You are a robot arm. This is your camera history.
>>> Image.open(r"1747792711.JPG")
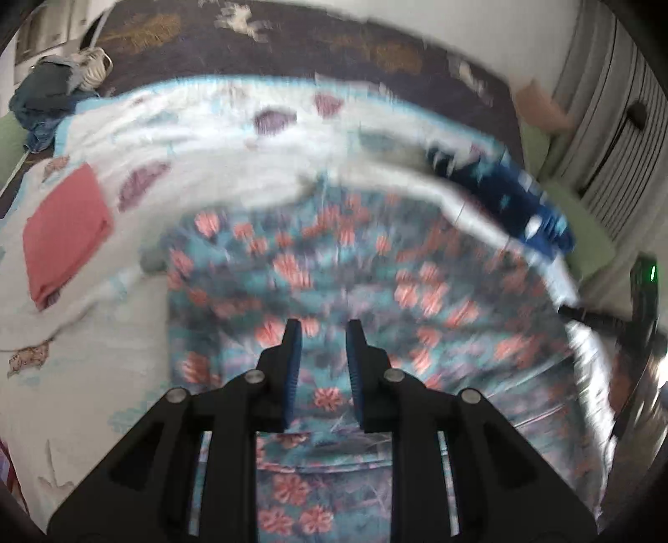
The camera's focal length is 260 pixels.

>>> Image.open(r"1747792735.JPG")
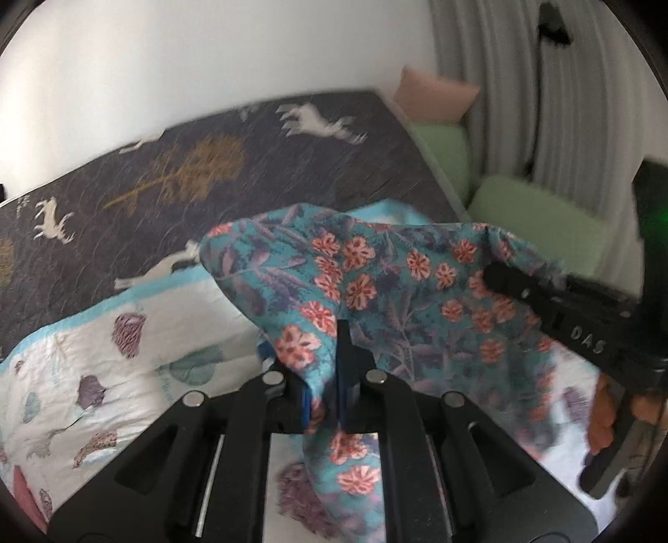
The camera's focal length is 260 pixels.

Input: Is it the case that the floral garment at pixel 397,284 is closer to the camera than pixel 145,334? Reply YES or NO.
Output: YES
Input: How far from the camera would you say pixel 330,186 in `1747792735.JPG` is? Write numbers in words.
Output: six hundred forty-eight millimetres
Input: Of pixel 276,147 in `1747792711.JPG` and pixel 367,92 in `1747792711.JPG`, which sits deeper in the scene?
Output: pixel 367,92 in `1747792711.JPG`
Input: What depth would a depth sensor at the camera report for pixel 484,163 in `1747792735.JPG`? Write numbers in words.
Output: nine hundred forty-six millimetres
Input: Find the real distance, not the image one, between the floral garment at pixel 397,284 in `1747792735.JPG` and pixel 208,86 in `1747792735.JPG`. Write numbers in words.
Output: eight hundred eighty-nine millimetres
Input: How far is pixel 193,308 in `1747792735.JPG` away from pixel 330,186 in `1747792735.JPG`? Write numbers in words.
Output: four hundred forty-one millimetres
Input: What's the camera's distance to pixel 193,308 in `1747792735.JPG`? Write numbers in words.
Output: four hundred thirty-nine millimetres
